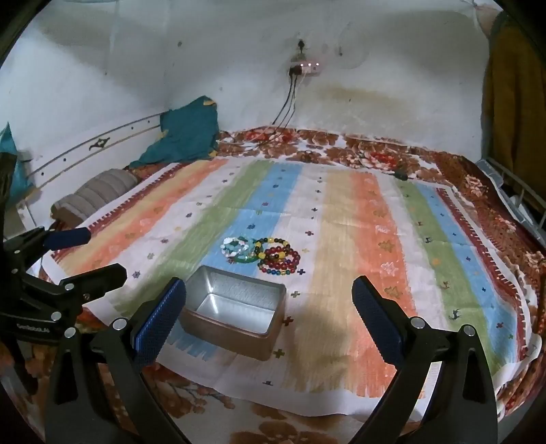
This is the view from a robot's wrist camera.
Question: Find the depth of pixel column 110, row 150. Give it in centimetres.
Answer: 85.0cm.

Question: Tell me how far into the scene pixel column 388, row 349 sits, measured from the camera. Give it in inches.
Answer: 2.6in.

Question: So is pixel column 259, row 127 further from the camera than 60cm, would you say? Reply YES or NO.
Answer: YES.

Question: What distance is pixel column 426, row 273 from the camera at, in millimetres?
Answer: 362mm.

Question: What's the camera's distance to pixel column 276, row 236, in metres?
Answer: 0.483m.

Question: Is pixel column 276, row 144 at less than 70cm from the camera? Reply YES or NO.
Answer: NO.

